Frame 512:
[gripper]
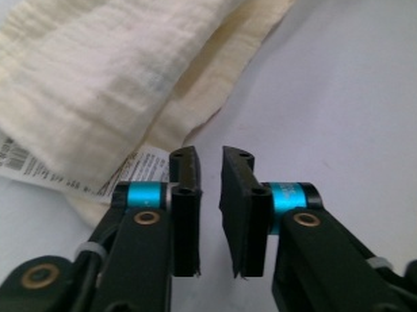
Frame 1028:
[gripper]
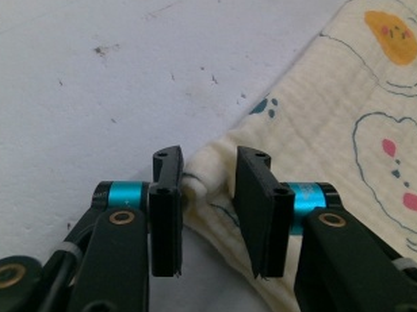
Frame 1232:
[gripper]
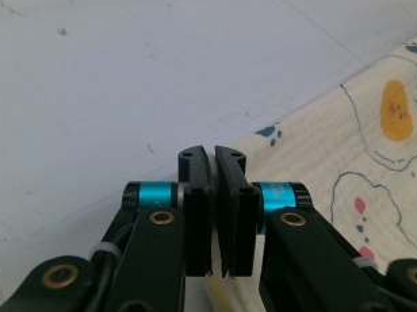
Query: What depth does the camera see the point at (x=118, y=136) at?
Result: 14.8 centimeters.
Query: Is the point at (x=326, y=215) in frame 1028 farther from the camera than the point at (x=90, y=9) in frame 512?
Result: Nope.
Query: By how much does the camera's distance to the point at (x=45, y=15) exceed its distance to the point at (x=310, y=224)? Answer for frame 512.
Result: 9.6 centimeters.
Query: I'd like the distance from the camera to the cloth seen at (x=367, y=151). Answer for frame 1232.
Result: 19.2 centimeters.
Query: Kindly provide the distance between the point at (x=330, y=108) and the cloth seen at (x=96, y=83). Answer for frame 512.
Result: 11.9 centimeters.
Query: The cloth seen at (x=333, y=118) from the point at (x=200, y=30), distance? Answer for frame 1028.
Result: 8.6 centimeters.
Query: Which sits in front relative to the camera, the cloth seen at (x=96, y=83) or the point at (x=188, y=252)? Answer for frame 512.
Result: The point at (x=188, y=252).
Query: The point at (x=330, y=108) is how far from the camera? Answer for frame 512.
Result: 16.1 centimeters.
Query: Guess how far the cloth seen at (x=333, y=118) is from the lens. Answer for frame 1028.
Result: 13.6 centimeters.
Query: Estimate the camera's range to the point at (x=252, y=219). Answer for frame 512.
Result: 7.6 centimeters.
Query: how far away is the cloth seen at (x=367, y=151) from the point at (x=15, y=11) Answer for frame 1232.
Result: 24.1 centimeters.
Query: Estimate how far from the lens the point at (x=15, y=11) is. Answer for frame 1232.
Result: 17.7 centimeters.
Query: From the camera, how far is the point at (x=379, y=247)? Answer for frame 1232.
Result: 15.3 centimeters.
